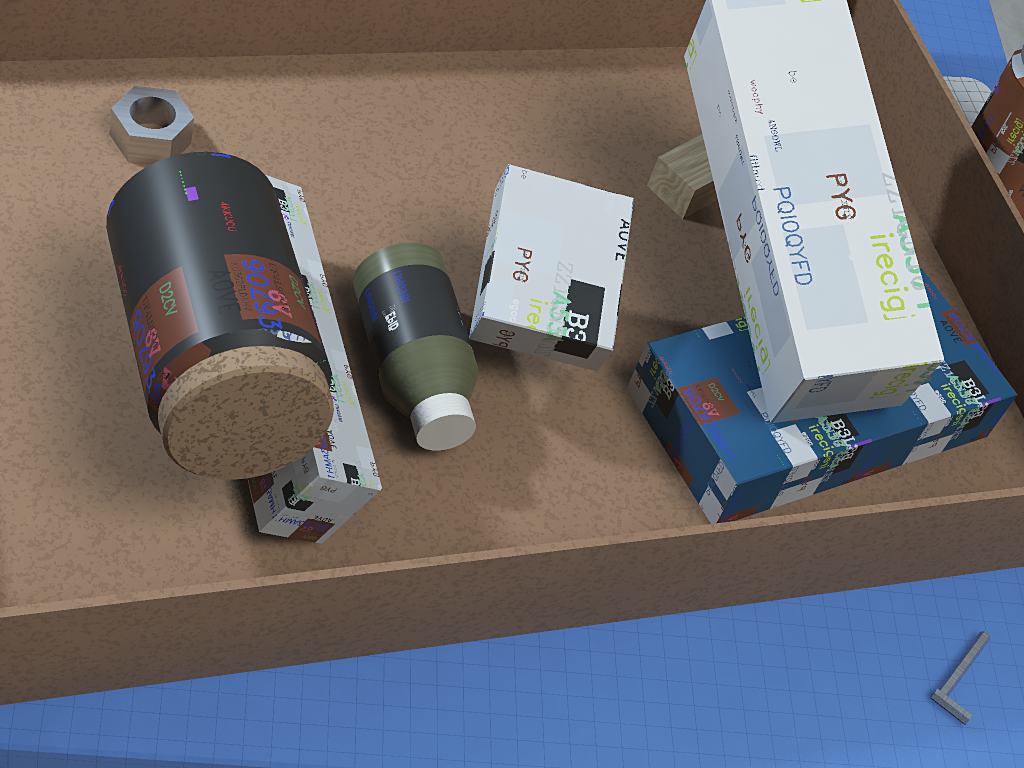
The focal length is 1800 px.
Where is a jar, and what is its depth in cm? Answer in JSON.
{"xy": [219, 316], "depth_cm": 76.6}
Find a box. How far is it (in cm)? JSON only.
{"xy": [552, 268], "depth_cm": 90.4}
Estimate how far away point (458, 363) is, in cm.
88.7
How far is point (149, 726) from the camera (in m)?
0.787
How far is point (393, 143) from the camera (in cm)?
103.4
